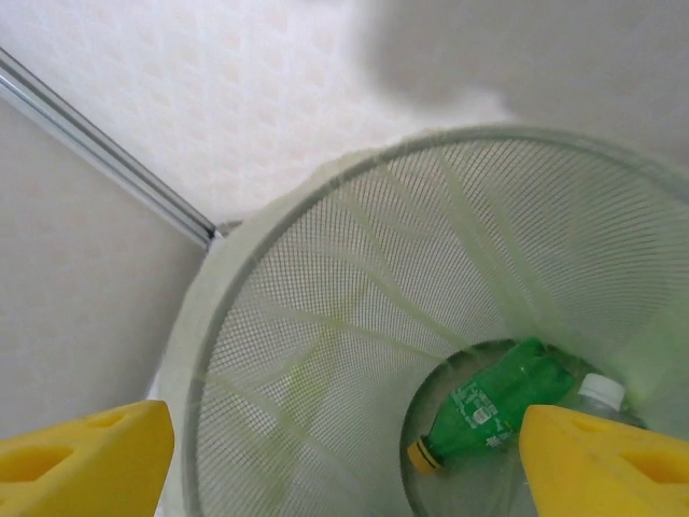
Find the real distance, not the image one, between pixel (336, 376) and pixel (519, 41). [cm]
Answer: 33.4 cm
When you look at this photo, can you tell me which of the two, pixel (464, 437) or pixel (251, 467), is positioned farther away from the camera that took it?
Answer: Probably pixel (464, 437).
Depth-wise, how much farther is pixel (48, 198) than pixel (365, 64) (cm)?
Answer: My estimate is 18.5 cm.
How far is pixel (336, 376) from where the picture was taken (cm)?
Answer: Its depth is about 34.2 cm.
camera to pixel (110, 469) distance pls
[cm]
Answer: Its depth is about 7.1 cm.
What is the distance between the camera and pixel (519, 41) (cm)?
Answer: 37.6 cm, roughly.
How far from pixel (365, 64) is pixel (110, 469) (cm)?
Answer: About 43.7 cm.
